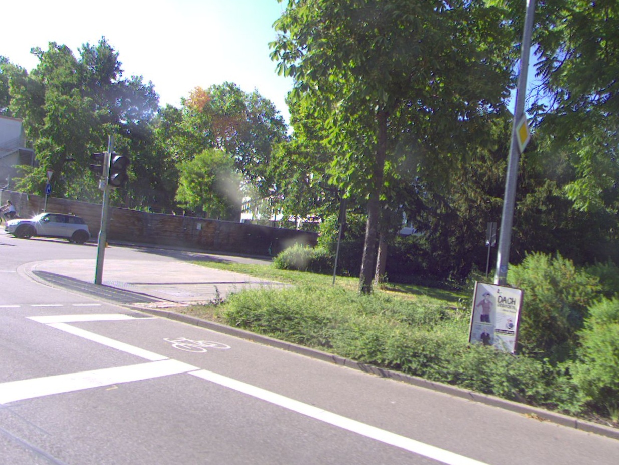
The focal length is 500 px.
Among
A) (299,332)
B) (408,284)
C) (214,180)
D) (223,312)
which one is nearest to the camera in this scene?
(299,332)

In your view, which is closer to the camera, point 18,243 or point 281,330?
point 281,330

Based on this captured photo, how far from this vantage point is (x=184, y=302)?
444 inches

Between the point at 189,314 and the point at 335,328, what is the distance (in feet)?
10.2

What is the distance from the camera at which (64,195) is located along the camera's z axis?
1378 inches

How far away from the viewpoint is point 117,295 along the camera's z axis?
36.7 ft

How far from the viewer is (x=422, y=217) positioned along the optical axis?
26178 mm

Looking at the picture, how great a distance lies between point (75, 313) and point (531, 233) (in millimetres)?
18487

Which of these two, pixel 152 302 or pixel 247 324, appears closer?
pixel 247 324

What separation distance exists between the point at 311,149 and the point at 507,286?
1314 centimetres

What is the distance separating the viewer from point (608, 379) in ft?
17.5

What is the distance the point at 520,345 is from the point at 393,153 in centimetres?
424

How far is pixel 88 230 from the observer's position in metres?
27.8

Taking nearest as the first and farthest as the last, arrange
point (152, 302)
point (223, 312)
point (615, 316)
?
point (615, 316), point (223, 312), point (152, 302)

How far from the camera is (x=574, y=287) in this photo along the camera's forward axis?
23.3ft

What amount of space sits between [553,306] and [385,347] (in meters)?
2.56

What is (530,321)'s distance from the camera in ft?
23.0

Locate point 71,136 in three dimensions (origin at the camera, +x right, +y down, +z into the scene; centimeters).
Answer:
(-1473, -566, 3270)

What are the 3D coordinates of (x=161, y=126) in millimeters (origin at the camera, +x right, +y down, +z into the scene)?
(-18327, -12606, 64814)

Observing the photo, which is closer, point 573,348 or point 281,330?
point 573,348

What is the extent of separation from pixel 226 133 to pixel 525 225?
45.2 m

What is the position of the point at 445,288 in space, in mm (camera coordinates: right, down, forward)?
(6369, 2517, 22564)

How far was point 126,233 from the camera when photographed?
35.4 meters
